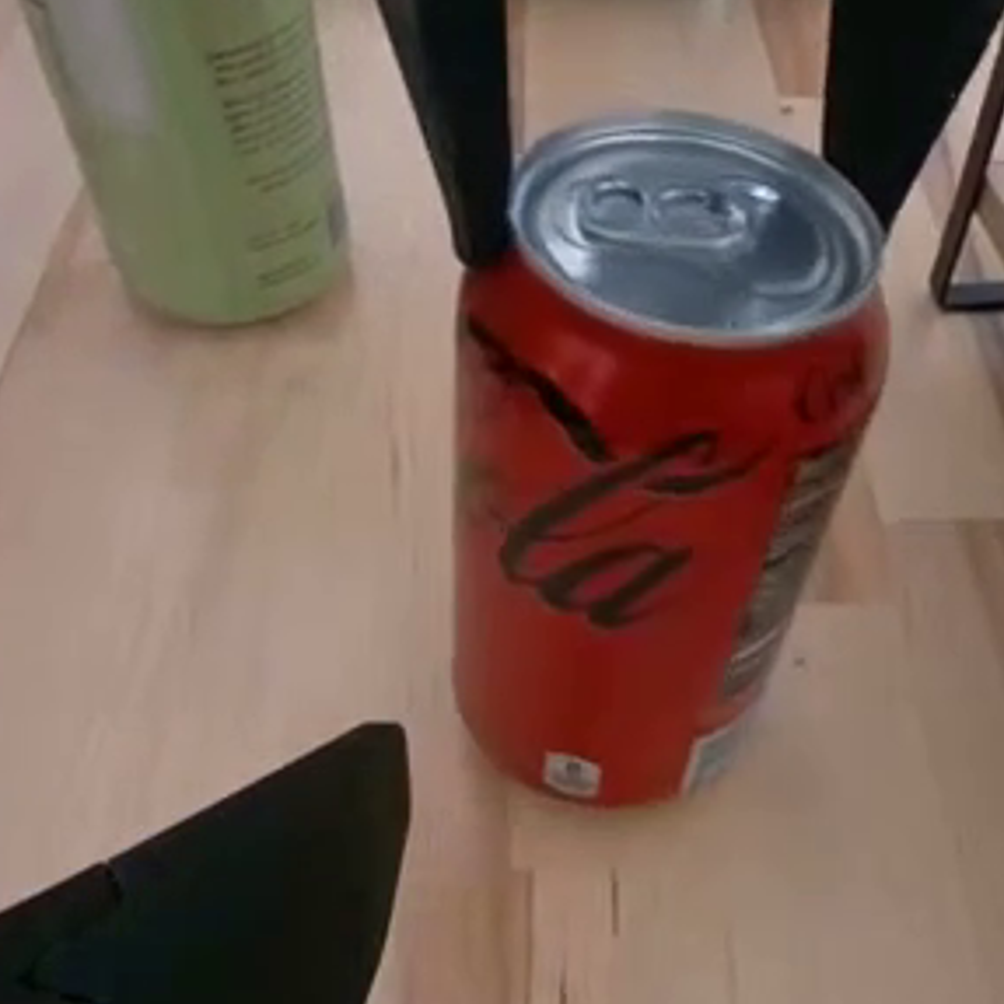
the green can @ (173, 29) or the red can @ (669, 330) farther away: the green can
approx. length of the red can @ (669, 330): 0.126 metres
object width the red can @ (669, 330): 0.059 metres
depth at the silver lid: 0.162 metres
